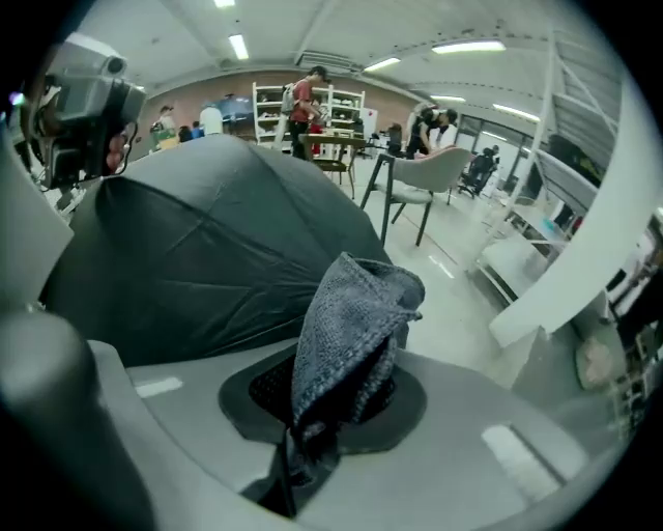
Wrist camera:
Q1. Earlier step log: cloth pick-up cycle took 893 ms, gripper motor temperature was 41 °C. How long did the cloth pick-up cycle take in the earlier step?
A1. The cloth pick-up cycle took 893 ms.

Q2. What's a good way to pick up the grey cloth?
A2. Pinch a raised fold and lift gently.

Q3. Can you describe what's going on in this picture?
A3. A fisheye view shows a grey textured cloth draped over a dark object on a pale surface, with a large dark fabric shape just behind it. Beyond that is a bright indoor room with chairs, white shelves and several people. Long ceiling lights run overhead.

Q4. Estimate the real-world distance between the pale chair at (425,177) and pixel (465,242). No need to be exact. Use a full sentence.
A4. The segment joining the pale chair at (425,177) and pixel (465,242) has a length of 121 centimeters.

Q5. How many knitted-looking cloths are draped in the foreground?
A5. There is one cloth.

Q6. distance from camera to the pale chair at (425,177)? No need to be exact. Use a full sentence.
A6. The image puts the pale chair at (425,177) at a depth of 66 centimeters.

